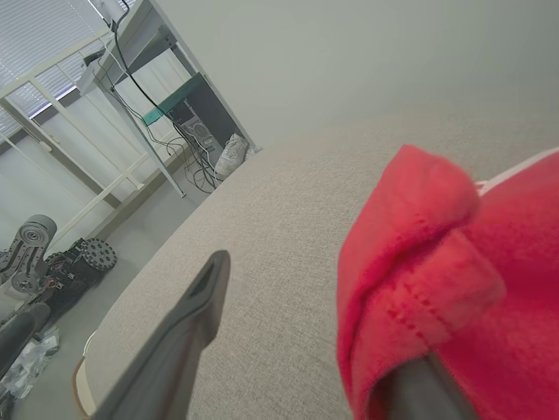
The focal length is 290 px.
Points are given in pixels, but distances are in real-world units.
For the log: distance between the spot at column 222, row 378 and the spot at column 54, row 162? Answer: approx. 2401 mm
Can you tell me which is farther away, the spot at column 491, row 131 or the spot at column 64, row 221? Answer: the spot at column 64, row 221
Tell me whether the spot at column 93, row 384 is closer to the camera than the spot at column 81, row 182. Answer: yes
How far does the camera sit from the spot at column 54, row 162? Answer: approx. 2007 mm
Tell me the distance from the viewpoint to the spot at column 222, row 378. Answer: approx. 202 mm
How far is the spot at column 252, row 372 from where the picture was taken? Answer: approx. 190 mm
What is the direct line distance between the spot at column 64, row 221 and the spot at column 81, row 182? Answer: approx. 308 mm
